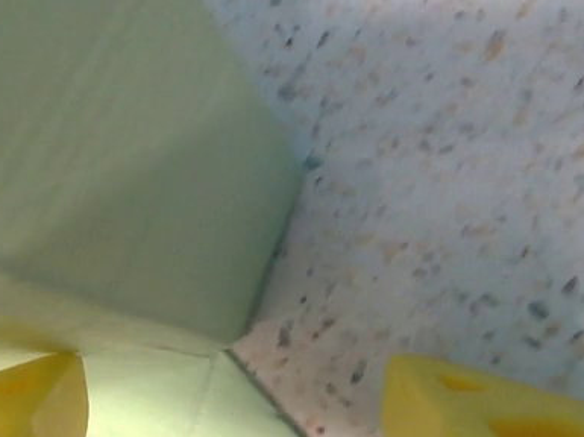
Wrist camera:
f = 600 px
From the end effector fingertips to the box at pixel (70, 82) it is 5.6 centimetres.
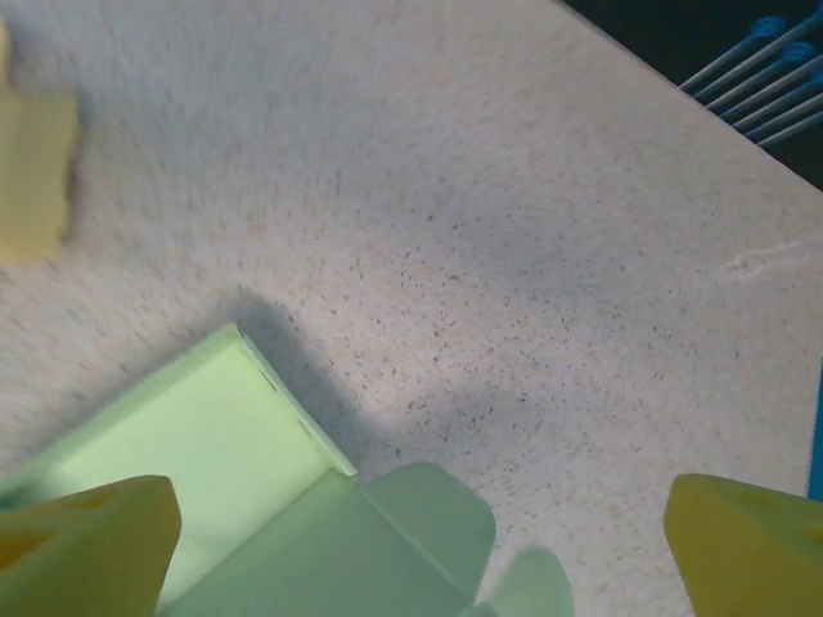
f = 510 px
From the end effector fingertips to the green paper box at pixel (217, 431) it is 23.7 centimetres.
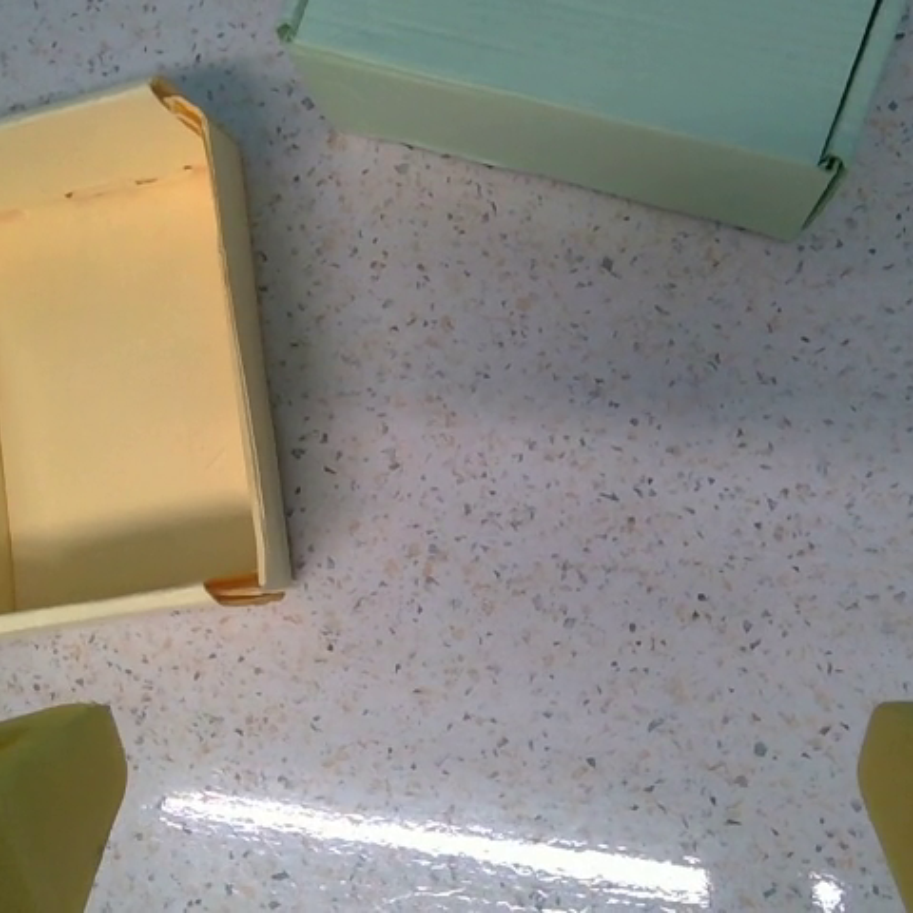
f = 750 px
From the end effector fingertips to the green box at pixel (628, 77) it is 15.9 centimetres.
